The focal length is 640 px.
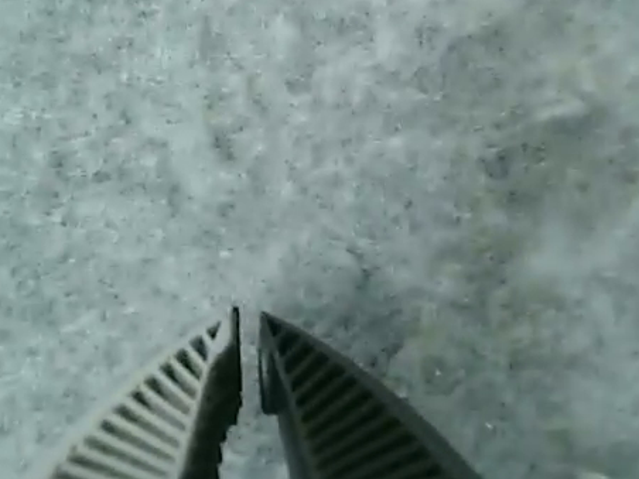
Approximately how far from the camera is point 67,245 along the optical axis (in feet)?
0.518

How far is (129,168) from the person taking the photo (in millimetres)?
161

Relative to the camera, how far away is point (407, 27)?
16.8 cm

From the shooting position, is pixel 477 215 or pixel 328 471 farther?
pixel 477 215

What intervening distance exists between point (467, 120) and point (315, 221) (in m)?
0.047

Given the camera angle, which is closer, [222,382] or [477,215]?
[222,382]

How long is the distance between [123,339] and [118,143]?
5.0 centimetres

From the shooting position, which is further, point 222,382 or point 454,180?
point 454,180

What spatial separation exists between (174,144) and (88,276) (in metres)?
0.039

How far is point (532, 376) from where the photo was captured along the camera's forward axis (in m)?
0.154

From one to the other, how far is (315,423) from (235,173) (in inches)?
3.14

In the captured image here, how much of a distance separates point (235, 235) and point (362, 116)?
0.145 feet

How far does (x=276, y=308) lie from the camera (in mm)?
156

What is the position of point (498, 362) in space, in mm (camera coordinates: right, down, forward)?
(43, 30, 154)

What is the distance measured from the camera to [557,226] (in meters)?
0.160

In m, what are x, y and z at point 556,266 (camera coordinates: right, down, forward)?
(0.058, 0.007, 0.158)

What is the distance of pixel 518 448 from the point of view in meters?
0.151

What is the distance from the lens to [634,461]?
151 mm

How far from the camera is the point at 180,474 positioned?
0.288ft

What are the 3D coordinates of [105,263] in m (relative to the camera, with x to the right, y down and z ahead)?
(-0.053, 0.006, 0.157)

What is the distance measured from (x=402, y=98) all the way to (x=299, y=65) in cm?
2.8
